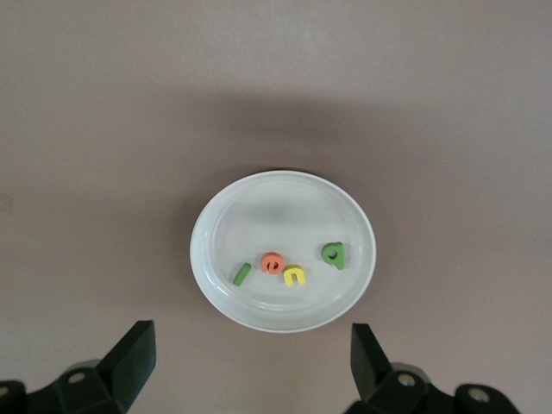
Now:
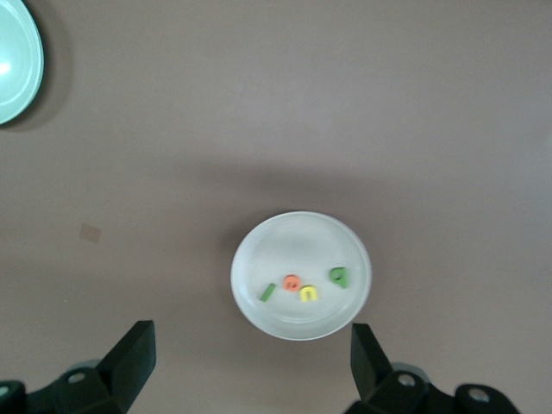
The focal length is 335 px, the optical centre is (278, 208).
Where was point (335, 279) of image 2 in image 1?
[329, 258]
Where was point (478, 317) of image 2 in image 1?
[511, 301]
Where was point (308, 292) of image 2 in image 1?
[294, 275]
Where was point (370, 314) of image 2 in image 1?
[374, 298]
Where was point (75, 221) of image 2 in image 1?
out of view
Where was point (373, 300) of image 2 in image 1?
[379, 282]
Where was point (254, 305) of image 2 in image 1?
[224, 292]
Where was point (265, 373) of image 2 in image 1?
[243, 365]
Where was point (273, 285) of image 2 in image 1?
[249, 266]
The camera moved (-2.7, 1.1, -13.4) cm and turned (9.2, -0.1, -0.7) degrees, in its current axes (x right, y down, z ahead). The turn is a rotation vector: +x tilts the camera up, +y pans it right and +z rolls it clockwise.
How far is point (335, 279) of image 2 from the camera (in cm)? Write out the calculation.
Match in image 1: (329, 258)
Lens distortion: small
With the camera's turn undone = (329, 258) rotated by (-9.2, 0.1, 0.7) degrees = (331, 316)
Shift in y = 316 - 279 = 37 px
Pixels from centre = 316 - 208 = 108 px
Depth = (focal length × move down - pixels from centre × move ahead) / shift = (335 × 1.1 - 108 × (-13.4)) / 37 = (368.5 - (-1447.2)) / 37 = 1815.7 / 37 = 49.1 cm
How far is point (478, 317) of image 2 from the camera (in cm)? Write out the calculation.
Match in image 1: (511, 301)
Lens distortion: small
With the camera's turn undone = (511, 301) rotated by (-9.2, 0.1, 0.7) degrees = (525, 365)
Shift in y = 365 - 317 = 48 px
Pixels from centre = 365 - 208 = 157 px
Depth = (focal length × move down - pixels from centre × move ahead) / shift = (335 × 1.1 - 157 × (-13.4)) / 48 = (368.5 - (-2103.8)) / 48 = 2472.3 / 48 = 51.5 cm
